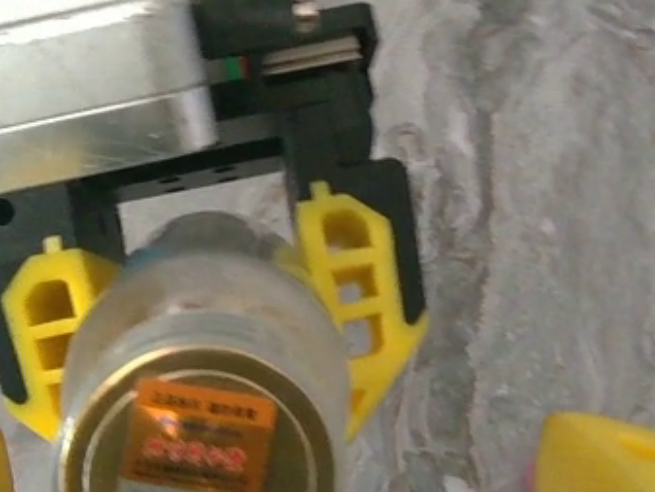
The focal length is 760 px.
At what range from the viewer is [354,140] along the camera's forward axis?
0.554 feet

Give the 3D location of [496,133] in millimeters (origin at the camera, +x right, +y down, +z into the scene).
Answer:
(112, -76, 512)

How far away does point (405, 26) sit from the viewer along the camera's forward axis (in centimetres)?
53.3

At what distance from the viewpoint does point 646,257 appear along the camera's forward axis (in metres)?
0.50

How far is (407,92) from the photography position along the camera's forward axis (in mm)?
507

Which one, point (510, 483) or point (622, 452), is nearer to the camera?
point (622, 452)

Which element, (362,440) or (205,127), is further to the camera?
(362,440)

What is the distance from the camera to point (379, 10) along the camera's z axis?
20.98 inches

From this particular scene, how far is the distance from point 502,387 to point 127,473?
358mm

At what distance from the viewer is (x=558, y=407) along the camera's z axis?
0.44 metres

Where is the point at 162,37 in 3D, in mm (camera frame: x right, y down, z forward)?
(-23, -29, 103)

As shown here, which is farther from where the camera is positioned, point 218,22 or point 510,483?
point 510,483

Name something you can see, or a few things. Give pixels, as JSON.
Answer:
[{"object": "clear vial", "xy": [201, 479]}]

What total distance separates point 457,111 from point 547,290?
0.13 m

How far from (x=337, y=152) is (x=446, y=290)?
11.56 inches

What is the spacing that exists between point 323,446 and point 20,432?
0.30m

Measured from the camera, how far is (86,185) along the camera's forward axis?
17.3cm

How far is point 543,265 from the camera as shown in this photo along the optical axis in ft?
1.56
